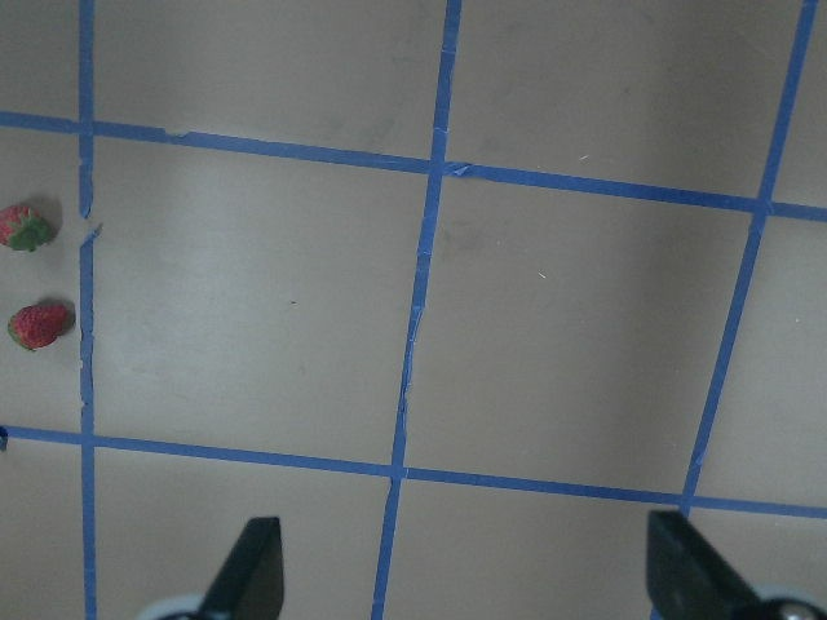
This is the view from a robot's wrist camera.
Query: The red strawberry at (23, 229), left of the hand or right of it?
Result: left
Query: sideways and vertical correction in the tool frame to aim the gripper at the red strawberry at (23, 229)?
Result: 28.1 cm to the left, then 8.8 cm up
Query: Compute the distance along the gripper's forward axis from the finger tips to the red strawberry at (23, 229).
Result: roughly 25.3 cm
